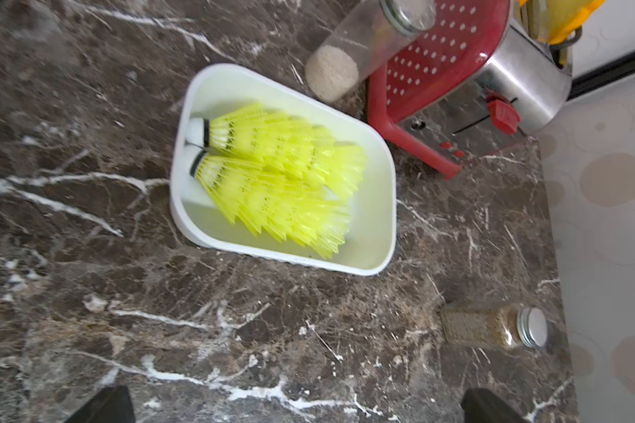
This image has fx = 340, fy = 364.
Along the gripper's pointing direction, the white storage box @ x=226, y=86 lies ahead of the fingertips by 28.0 centimeters.
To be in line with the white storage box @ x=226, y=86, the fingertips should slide 6.5 centimeters to the left.
